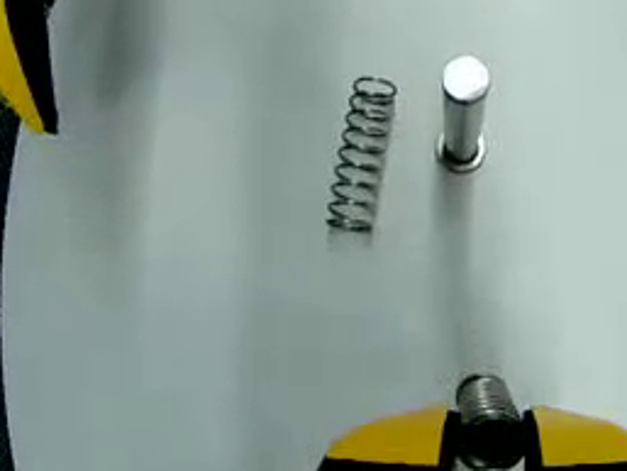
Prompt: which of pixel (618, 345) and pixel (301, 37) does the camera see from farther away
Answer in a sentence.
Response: Pixel (301, 37) is further.

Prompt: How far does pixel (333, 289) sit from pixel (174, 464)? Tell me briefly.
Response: Approximately 9.4cm.

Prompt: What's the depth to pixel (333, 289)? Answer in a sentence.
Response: It's roughly 17.1cm from the lens.

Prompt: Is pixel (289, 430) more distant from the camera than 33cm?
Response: Nope.

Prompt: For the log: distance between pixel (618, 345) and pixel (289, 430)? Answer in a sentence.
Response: That's roughly 11.4cm.

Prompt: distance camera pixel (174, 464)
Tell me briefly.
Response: Depth: 17.9cm.

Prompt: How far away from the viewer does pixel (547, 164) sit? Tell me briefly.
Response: Depth: 15.8cm.

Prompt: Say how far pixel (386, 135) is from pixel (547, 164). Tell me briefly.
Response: Best guess: 5.6cm.

